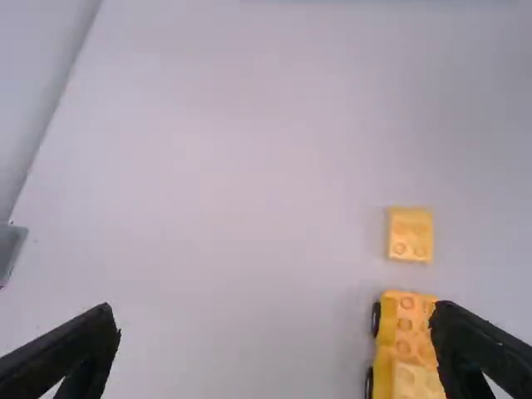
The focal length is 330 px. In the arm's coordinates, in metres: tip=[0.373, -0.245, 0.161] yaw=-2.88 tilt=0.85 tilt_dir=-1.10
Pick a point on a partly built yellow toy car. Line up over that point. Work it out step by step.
Partly built yellow toy car: pixel (403, 373)
Spot straight below the gripper: (326, 325)
Gap right in the picture ≈ 0.053 m
Gap up in the picture ≈ -0.032 m
Picture right, in the arm's axes = (cos(yaw), sin(yaw)) = (cos(-2.88), sin(-2.88)) = (-0.966, -0.259)
Picture up, in the arm's axes = (-sin(yaw), cos(yaw)) = (0.259, -0.966)
Move = gap right · picture right + gap up · picture up = 0.053 · (-0.966, -0.259) + (-0.032) · (0.259, -0.966) = (-0.059, 0.017) m
Target = tip + move = (0.373, -0.245) + (-0.059, 0.017) = (0.314, -0.228) m
Distance to move = √((-0.059)² + 0.017²) = 0.061 m
Lined up before moving (within 0.02 m)? 0.061 ≥ 0.02, so no
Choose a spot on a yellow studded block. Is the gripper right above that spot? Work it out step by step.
Yellow studded block: pixel (411, 241)
Spot straight below the gripper: (326, 325)
Gap right in the picture ≈ 0.072 m
Gap up in the picture ≈ 0.061 m
Picture right, in the arm's axes = (cos(yaw), sin(yaw)) = (cos(-2.88), sin(-2.88)) = (-0.966, -0.259)
Picture up, in the arm's axes = (-sin(yaw), cos(yaw)) = (0.259, -0.966)
Move = gap right · picture right + gap up · picture up = 0.072 · (-0.966, -0.259) + 0.061 · (0.259, -0.966) = (-0.054, -0.078) m
Target = tip + move = (0.373, -0.245) + (-0.054, -0.078) = (0.319, -0.323) m
Distance to move = √((-0.054)² + (-0.078)²) = 0.095 m
Lined up (within 0.02 m)? 0.095 ≥ 0.02, so no
